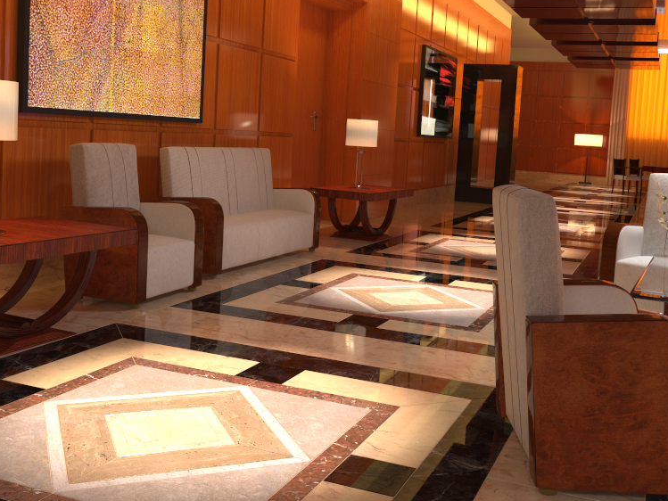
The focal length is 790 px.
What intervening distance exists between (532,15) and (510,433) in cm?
1127

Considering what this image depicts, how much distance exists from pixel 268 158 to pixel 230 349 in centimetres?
353

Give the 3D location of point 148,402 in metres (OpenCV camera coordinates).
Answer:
(-0.74, 0.61, 3.24)

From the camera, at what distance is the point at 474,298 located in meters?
5.64

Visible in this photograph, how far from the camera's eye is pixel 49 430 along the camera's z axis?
9.56 feet

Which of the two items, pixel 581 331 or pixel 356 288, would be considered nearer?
pixel 581 331

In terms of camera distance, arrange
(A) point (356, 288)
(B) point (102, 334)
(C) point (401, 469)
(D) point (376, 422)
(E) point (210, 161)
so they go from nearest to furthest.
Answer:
(C) point (401, 469) < (D) point (376, 422) < (B) point (102, 334) < (A) point (356, 288) < (E) point (210, 161)

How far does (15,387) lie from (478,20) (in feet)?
45.4

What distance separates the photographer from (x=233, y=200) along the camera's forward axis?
6.68 metres

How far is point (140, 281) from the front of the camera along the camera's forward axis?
15.6 ft

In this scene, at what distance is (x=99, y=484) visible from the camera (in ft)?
8.23

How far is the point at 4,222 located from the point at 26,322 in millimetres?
687

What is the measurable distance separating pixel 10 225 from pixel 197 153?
2.24m

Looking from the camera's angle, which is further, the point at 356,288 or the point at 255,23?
the point at 255,23

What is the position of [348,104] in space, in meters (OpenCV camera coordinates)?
(0.18, -1.83, 9.80)

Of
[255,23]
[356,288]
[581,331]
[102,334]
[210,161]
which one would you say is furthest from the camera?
[255,23]

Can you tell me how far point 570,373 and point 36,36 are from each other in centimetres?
394

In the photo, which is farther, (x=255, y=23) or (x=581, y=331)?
(x=255, y=23)

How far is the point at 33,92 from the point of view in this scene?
194 inches

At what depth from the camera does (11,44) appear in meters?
4.79

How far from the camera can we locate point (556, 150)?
2467 cm

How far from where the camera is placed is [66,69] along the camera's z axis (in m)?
5.17

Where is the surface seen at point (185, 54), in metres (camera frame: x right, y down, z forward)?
(-1.20, -1.58, 6.35)
